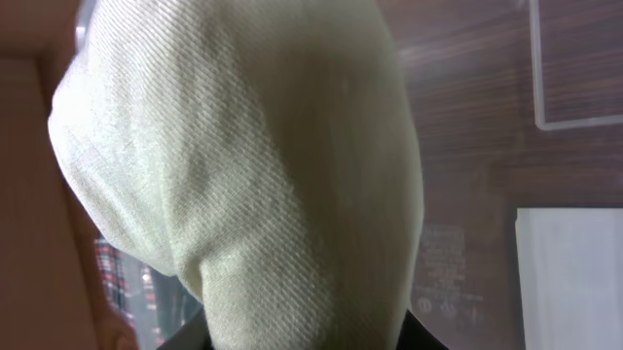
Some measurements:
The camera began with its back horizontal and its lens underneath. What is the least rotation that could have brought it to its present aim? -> Approximately 38 degrees
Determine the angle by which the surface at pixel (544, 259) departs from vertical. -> Approximately 89 degrees
